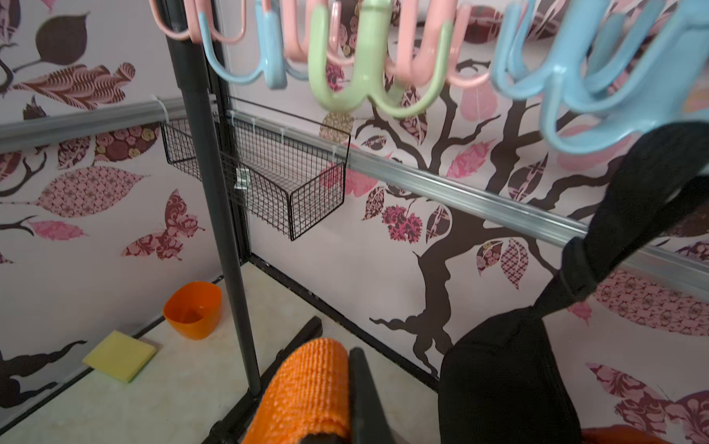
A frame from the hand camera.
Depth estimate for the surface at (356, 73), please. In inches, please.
5.6 inches
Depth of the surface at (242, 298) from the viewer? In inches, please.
14.9 inches
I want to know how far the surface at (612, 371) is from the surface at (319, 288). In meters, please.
0.605 meters
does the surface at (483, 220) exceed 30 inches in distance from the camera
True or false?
False
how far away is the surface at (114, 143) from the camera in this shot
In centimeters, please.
48.8 centimeters
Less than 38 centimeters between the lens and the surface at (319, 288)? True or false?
False
